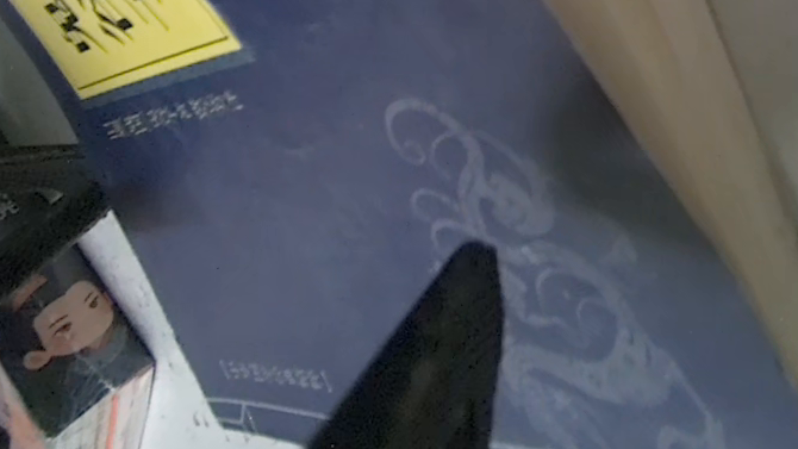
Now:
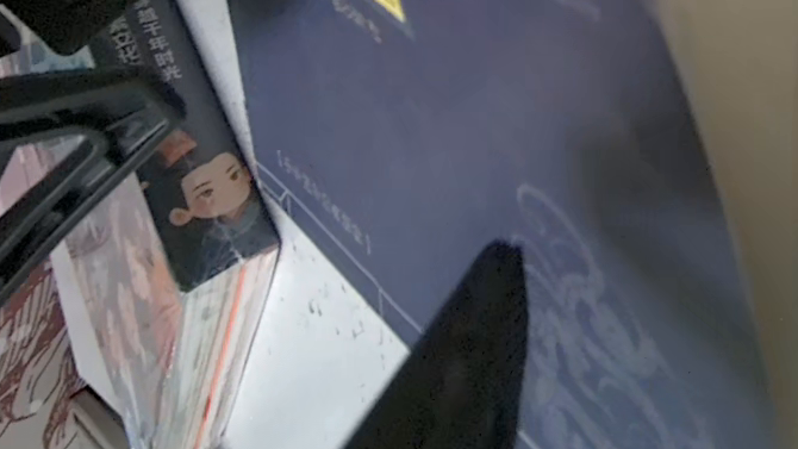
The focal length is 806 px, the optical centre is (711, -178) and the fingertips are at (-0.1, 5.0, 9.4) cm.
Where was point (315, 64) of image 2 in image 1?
[213, 216]
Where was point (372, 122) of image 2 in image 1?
[277, 221]
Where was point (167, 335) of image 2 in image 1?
out of view
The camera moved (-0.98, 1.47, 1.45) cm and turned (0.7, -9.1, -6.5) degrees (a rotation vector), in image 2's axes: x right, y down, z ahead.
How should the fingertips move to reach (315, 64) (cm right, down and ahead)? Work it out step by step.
Same point in image 1: (213, 216)
Lens distortion: small, but non-square pixels can throw off triangulation
Estimated depth ~ 16.3 cm
Right of the camera ~ -8.0 cm
Down from the camera ~ 4.6 cm
Offset = (right, down, depth) - fingertips = (-8.0, 4.6, 16.3) - (-0.1, 5.0, 9.4) = (-7.9, -0.4, 6.9) cm
Between the fingers? no
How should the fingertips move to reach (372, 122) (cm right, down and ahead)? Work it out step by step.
Same point in image 1: (277, 221)
Lens distortion: small, but non-square pixels can throw off triangulation
Estimated depth ~ 14.9 cm
Right of the camera ~ -6.3 cm
Down from the camera ~ 5.2 cm
Offset = (right, down, depth) - fingertips = (-6.3, 5.2, 14.9) - (-0.1, 5.0, 9.4) = (-6.2, 0.2, 5.5) cm
Between the fingers? no
